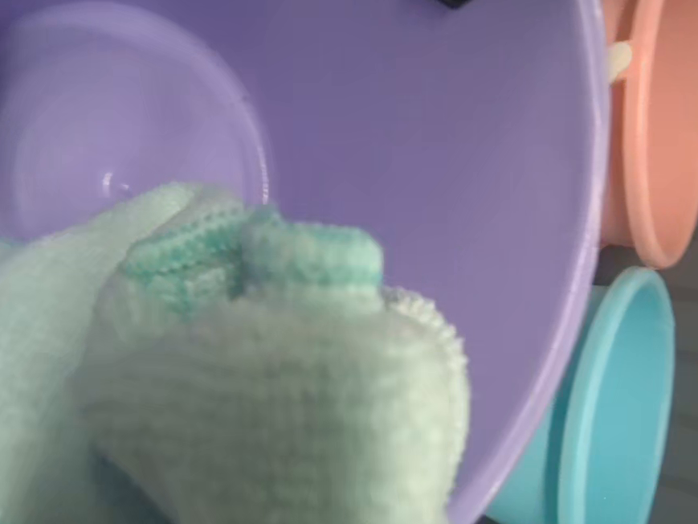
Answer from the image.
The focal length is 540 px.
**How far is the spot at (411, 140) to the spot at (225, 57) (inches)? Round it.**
4

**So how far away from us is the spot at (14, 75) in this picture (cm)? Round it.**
21

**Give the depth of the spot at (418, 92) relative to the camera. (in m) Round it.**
0.21

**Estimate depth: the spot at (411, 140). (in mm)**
220

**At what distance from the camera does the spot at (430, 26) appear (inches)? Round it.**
8

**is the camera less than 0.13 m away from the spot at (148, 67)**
Nope.

